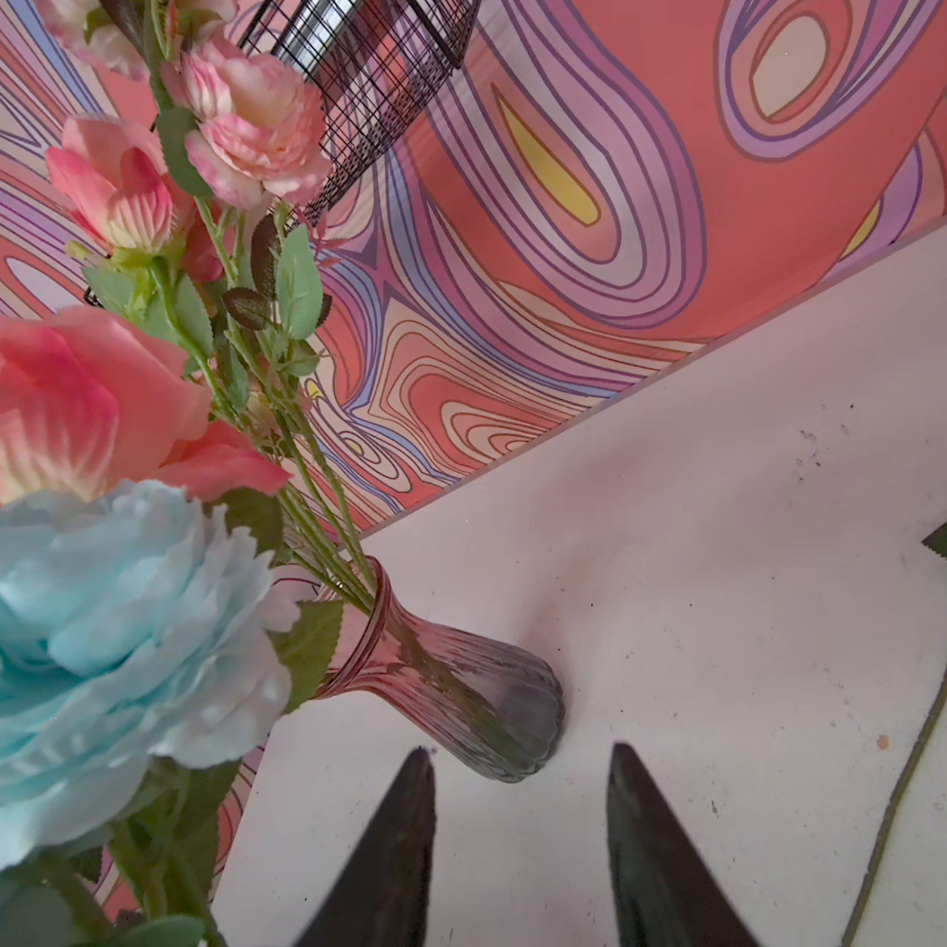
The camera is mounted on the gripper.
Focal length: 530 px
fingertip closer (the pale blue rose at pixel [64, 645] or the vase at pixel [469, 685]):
The pale blue rose.
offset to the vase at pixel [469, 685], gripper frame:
Left 27 mm, down 233 mm, forward 234 mm.
